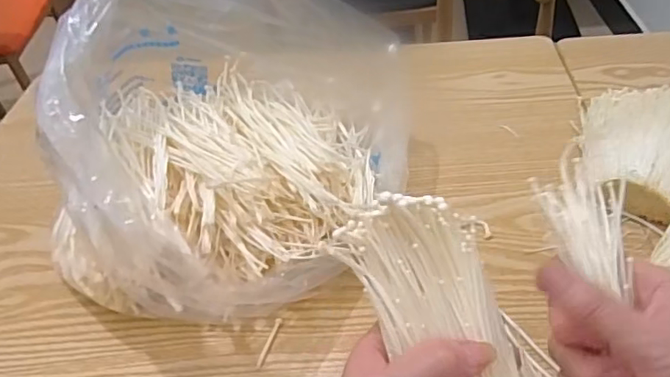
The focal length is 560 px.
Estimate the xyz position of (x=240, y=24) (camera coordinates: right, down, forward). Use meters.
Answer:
(-0.075, -0.132, 0.456)

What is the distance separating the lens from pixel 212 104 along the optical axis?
455 mm

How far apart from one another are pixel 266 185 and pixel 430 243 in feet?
0.483

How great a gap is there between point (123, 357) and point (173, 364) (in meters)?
0.035

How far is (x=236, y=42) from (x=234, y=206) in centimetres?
15.3

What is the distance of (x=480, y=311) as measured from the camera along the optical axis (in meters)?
0.282

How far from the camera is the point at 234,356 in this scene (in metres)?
0.387

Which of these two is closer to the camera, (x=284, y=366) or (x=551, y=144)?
(x=284, y=366)

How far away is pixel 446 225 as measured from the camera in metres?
0.289

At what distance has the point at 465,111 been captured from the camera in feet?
1.765

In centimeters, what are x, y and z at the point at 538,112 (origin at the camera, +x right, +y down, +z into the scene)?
(19.7, -7.3, 52.7)

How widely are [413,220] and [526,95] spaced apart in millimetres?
321

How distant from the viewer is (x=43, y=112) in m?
0.334

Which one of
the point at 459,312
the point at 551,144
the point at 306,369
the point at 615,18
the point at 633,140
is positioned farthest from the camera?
the point at 615,18

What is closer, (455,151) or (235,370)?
(235,370)

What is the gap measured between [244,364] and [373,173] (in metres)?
0.173

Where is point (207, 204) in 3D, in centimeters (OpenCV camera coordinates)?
(-8.4, 1.0, 39.0)

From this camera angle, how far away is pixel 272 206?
39.0 cm

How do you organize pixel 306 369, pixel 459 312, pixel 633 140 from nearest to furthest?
pixel 459 312 < pixel 306 369 < pixel 633 140

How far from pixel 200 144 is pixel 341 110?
14.9cm

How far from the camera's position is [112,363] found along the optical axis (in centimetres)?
39.5

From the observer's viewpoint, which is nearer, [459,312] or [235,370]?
[459,312]

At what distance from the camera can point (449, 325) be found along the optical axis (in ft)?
0.921
